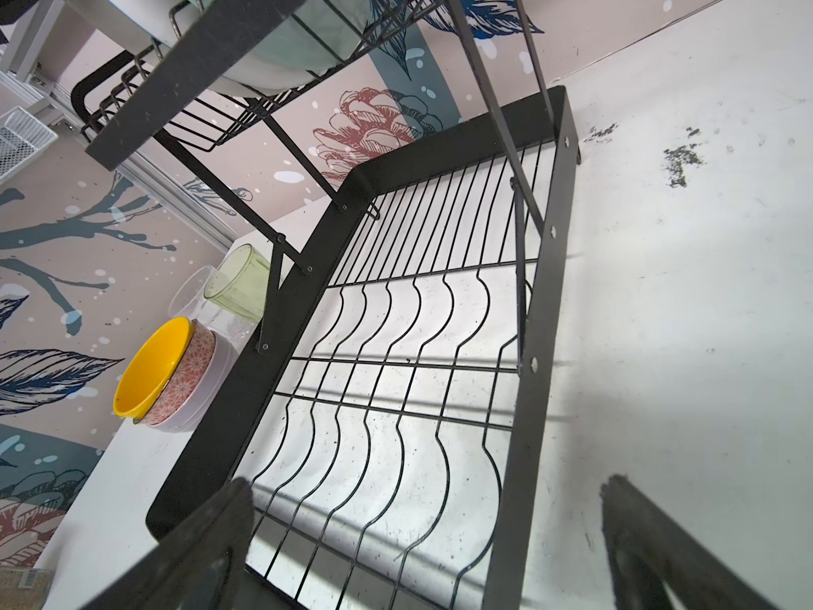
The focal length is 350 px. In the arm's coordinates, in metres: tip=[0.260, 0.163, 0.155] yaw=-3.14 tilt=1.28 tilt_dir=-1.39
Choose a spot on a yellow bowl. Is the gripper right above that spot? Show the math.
Yellow bowl: pixel (151, 368)
Where the gripper would land: (567, 567)
Offset right in the image: about -0.402 m
Offset up in the image: about 0.196 m
Image right, in the arm's axes = (cos(yaw), sin(yaw)) = (cos(-3.14), sin(-3.14)) = (-1.000, -0.002)
Image up, in the arm's axes = (-sin(yaw), cos(yaw)) = (0.002, -1.000)
Move = offset right * image right + offset up * image up = -0.402 * (-1.000, -0.002) + 0.196 * (0.002, -1.000) = (0.402, -0.195) m
New position = tip + move = (0.260, 0.163) + (0.402, -0.195) = (0.662, -0.032) m
Length of the move = sqrt(0.402^2 + (-0.195)^2) = 0.447 m
Lined up (within 0.02 m)? 0.447 >= 0.02, so no
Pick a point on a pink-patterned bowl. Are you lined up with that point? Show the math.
Pink-patterned bowl: pixel (196, 357)
Where the gripper would land: (567, 567)
Offset right in the image: about -0.322 m
Offset up in the image: about 0.187 m
Image right, in the arm's axes = (cos(yaw), sin(yaw)) = (cos(-3.14), sin(-3.14)) = (-1.000, -0.002)
Image up, in the arm's axes = (-sin(yaw), cos(yaw)) = (0.002, -1.000)
Move = offset right * image right + offset up * image up = -0.322 * (-1.000, -0.002) + 0.187 * (0.002, -1.000) = (0.322, -0.186) m
New position = tip + move = (0.260, 0.163) + (0.322, -0.186) = (0.582, -0.023) m
Length of the move = sqrt(0.322^2 + (-0.186)^2) = 0.372 m
Lined up (within 0.02 m)? 0.372 >= 0.02, so no
